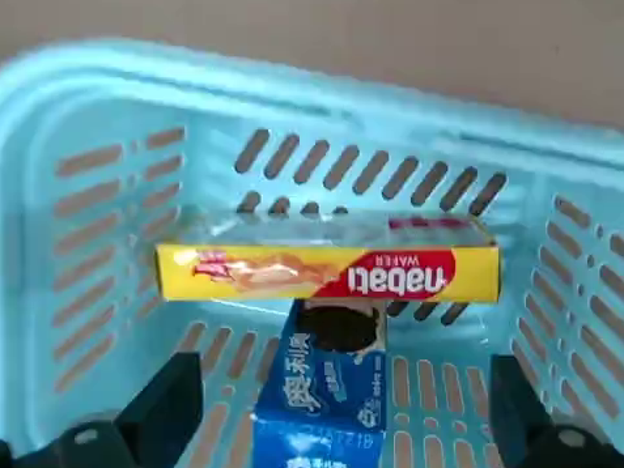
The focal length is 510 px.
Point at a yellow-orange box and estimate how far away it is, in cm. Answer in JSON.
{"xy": [326, 271], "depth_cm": 28.8}
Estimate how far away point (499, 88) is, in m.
0.355
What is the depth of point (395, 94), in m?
0.185
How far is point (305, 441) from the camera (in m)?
0.225
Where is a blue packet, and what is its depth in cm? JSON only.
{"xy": [315, 400], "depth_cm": 23.9}
